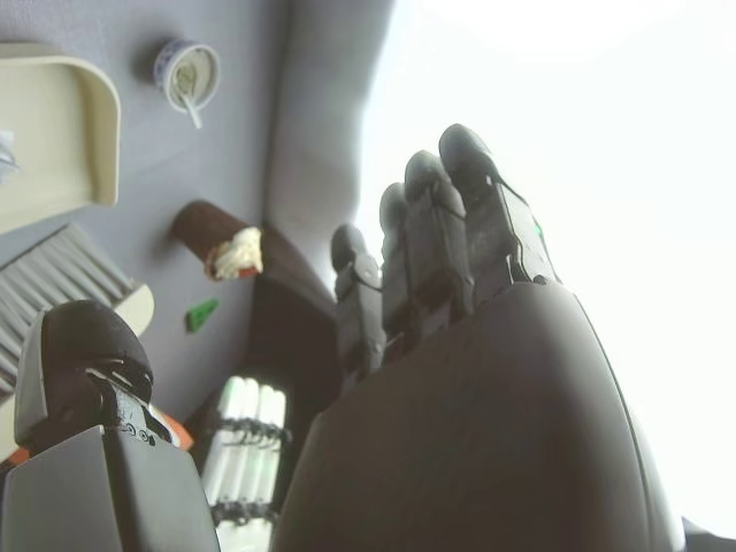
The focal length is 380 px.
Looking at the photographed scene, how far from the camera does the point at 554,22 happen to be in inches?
8.57

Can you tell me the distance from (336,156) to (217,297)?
0.265m

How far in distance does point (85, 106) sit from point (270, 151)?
20.3 centimetres

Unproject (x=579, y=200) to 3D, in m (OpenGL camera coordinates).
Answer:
(0.138, 0.069, -0.282)

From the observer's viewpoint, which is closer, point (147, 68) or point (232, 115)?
point (147, 68)

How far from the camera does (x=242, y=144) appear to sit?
0.347 meters

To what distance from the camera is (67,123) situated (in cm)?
19.8

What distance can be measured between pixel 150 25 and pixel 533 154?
0.251m

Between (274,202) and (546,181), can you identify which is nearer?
(546,181)

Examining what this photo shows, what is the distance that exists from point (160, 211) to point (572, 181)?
32.3cm

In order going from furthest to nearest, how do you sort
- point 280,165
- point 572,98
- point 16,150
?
1. point 280,165
2. point 572,98
3. point 16,150

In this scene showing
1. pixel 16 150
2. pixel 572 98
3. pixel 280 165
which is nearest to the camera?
pixel 16 150

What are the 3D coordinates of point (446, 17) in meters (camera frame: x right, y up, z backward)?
(0.035, 0.181, -0.246)

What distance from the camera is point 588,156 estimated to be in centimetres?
26.0

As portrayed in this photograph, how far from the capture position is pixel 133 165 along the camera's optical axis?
0.841 feet

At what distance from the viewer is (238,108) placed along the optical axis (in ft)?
1.025

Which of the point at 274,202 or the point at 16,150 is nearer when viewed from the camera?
the point at 16,150

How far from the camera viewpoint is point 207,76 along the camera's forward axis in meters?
0.244

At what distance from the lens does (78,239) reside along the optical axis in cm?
25.3

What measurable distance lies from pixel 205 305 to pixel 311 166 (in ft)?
0.773

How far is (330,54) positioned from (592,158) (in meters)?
0.214

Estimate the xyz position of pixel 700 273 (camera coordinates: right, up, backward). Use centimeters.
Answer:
(24.0, 1.6, -29.3)

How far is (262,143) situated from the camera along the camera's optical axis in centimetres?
37.2
